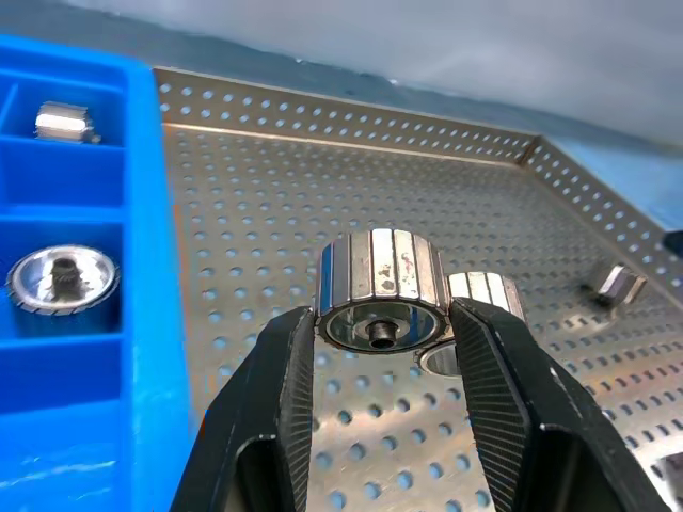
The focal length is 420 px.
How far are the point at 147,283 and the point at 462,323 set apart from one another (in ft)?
0.293

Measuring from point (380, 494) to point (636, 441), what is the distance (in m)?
0.155

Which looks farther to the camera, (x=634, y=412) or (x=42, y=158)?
(x=634, y=412)

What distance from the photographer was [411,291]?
4.07 inches

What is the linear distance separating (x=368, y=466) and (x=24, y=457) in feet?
0.386

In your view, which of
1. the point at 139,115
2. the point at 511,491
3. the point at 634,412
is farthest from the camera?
the point at 634,412

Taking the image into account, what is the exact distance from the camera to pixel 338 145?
377mm

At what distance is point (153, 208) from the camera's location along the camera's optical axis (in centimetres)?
14.9

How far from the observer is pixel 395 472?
16.8cm

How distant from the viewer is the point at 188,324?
19.0cm

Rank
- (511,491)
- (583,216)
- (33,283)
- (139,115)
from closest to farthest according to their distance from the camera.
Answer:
(511,491)
(33,283)
(139,115)
(583,216)

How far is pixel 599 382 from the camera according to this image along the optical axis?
246 millimetres

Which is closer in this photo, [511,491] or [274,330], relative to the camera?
[511,491]

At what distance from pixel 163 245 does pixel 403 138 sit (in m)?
0.308

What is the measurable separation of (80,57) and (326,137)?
0.635ft

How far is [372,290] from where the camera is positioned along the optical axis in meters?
0.102

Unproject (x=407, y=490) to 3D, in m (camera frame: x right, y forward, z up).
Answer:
(0.026, 0.163, -0.091)

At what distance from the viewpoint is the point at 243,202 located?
0.273 meters

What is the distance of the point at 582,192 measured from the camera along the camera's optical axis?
1.374ft

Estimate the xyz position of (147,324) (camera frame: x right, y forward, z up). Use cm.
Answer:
(-5.2, 11.3, -1.8)

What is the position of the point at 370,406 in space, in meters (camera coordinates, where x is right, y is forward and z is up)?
(0.014, 0.187, -0.066)

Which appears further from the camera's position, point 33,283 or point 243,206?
point 243,206

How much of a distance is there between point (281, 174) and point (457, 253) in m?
0.142
